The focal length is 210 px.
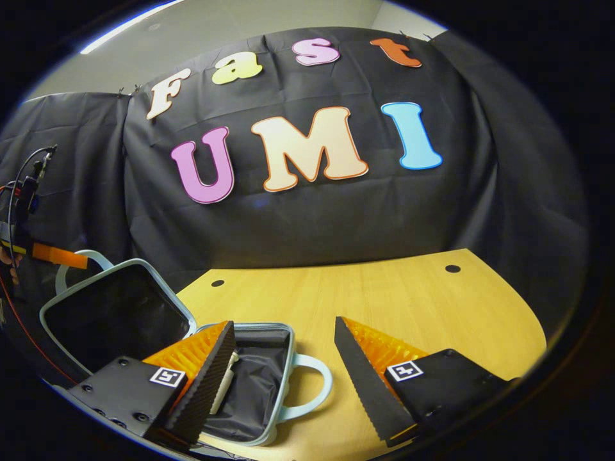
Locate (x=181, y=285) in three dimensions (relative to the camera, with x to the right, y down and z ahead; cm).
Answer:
(-64.0, 32.1, 86.8)

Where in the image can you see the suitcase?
[258,389]

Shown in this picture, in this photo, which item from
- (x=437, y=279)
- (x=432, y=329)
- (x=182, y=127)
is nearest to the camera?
(x=432, y=329)

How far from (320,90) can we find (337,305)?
86.0cm

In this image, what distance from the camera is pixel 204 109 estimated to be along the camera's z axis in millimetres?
652

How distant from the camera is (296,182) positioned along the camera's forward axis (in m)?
0.705

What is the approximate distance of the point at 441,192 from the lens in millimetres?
643

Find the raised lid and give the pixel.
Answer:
[118,314]

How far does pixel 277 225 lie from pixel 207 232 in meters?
0.323

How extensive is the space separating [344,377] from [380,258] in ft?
1.797

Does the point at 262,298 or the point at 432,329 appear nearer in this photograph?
the point at 432,329

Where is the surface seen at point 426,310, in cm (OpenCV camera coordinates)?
(31.2, 22.5, 41.6)

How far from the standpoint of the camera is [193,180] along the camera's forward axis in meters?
0.724

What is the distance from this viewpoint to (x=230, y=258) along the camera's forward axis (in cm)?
84.8

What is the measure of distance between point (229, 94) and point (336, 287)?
0.961 meters

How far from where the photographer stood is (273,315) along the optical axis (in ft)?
1.703

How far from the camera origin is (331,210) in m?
0.720

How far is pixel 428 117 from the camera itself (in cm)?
57.8

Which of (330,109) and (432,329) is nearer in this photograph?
(432,329)
